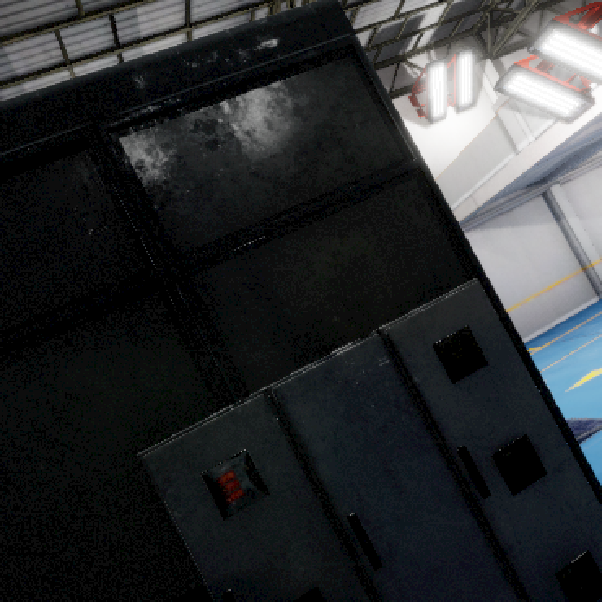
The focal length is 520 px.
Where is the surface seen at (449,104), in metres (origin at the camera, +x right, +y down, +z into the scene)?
(4.46, -5.75, 15.97)

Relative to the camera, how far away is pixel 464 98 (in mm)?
15782

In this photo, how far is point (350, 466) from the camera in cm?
261

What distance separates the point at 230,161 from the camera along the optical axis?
3.64 metres

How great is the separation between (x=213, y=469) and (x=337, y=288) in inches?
61.6

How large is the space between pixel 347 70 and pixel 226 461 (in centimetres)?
296

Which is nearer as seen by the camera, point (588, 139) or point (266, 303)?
point (266, 303)

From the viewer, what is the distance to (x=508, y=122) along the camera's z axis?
11.3 m

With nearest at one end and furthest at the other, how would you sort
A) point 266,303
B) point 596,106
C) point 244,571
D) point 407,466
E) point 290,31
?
point 244,571
point 407,466
point 266,303
point 290,31
point 596,106

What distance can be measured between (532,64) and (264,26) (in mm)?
16056

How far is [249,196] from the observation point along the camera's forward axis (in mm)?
3604

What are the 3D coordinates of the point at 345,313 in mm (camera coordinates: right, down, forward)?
(309, 97, 3535)

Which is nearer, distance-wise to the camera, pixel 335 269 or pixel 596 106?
pixel 335 269

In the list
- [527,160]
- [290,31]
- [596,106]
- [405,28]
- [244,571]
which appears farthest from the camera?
[405,28]

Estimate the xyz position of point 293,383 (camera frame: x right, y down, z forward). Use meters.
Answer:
(-0.03, 0.43, 2.66)

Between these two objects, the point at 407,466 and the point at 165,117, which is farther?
the point at 165,117

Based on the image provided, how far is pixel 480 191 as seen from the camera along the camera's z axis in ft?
42.5

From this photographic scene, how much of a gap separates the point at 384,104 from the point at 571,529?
3.06 meters

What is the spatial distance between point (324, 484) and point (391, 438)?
427mm

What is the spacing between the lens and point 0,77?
9.54m

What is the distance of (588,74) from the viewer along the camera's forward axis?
8.85 metres

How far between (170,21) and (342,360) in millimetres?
9756

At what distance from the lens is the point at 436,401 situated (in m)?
2.78
